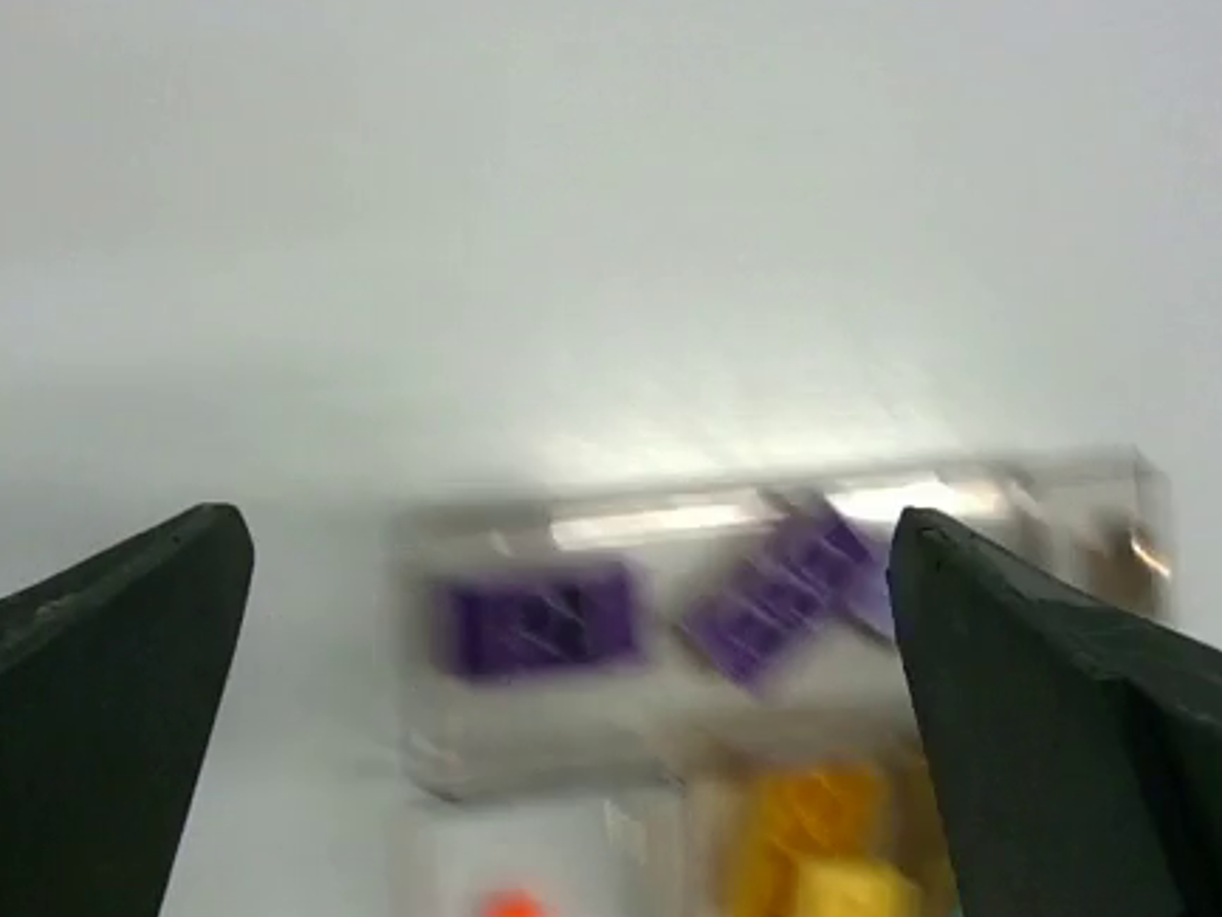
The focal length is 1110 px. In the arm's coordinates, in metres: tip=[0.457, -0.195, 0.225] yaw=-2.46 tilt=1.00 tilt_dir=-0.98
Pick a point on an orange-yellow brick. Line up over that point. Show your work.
Orange-yellow brick: at (859, 907)
Spot straight below the gripper: (492, 526)
Gap right in the picture ≈ 0.113 m
Gap up in the picture ≈ -0.118 m
Picture right, in the arm's axes = (cos(yaw), sin(yaw)) = (cos(-2.46), sin(-2.46)) = (-0.777, -0.630)
Picture up, in the arm's axes = (-sin(yaw), cos(yaw)) = (0.630, -0.777)
Move = gap right × picture right + gap up × picture up = 0.113 × (-0.777, -0.630) + (-0.118) × (0.630, -0.777) = (-0.162, 0.020) m
Goal = tip + move = (0.457, -0.195) + (-0.162, 0.020) = (0.295, -0.175) m
Distance to move = √((-0.162)² + 0.020²) = 0.163 m
Lined up to begin with (within 0.02 m)? 0.163 ≥ 0.02, so no
